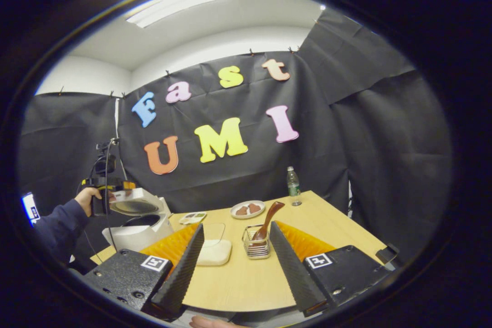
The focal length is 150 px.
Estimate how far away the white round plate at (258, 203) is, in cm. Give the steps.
Actual span ~ 19.9 cm
Opposite edges: (231, 214), (265, 205)
Apparent span = sqrt((265 - 231)**2 + (214 - 205)**2) = 35 px
Depth = focal length * actual span / apparent span = 150 * 19.9 / 35 = 85.3 cm
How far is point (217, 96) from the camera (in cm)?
101.6
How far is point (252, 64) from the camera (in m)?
0.997
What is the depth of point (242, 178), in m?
1.006
